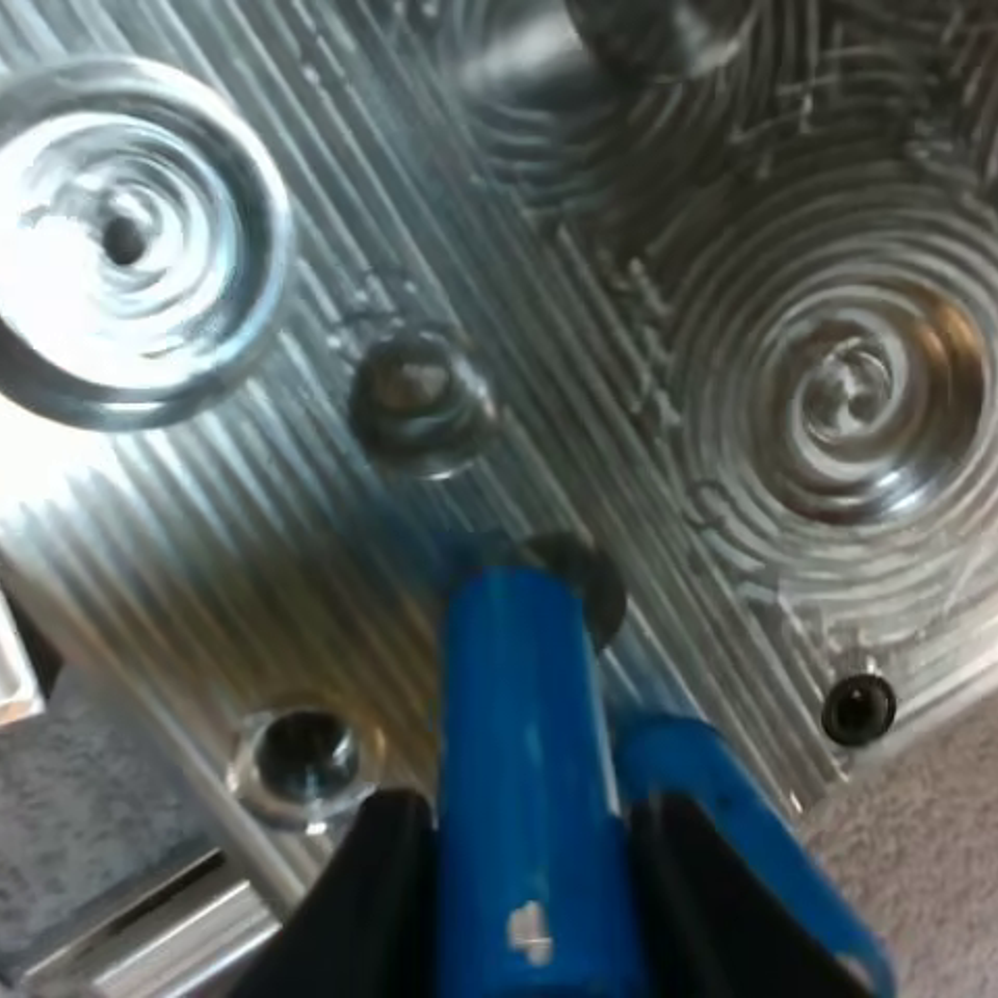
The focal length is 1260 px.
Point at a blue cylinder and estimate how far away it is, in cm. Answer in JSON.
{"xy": [535, 899], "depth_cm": 9.2}
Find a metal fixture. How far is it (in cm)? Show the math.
Position in the image: (104, 217)
Opposite edges: (106, 59), (106, 427)
Span in the image = 427 - 59 = 368 px
Physical span ~ 4.0 cm
Distance from the camera = focal length * physical span / span in the image = 1260 * 4.0 / 368 = 13.7 cm
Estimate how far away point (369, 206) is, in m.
0.14
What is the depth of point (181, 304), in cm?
14.6
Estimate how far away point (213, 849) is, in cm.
21.7
